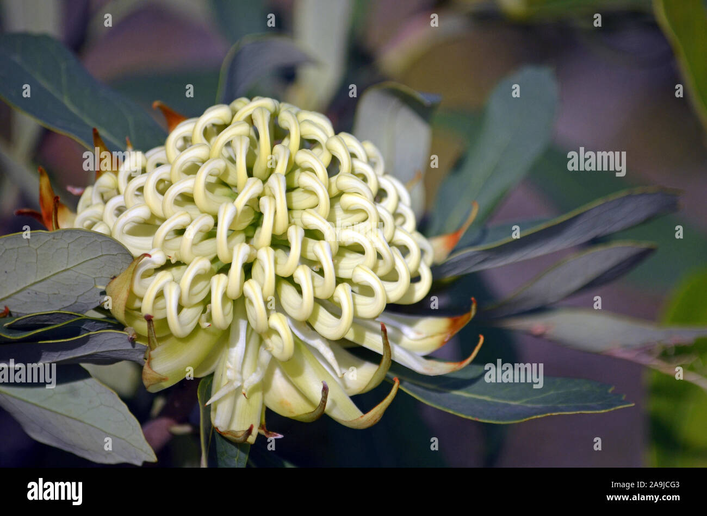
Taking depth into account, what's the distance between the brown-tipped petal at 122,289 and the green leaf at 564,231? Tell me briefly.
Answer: About 4.7 inches, straight-line.
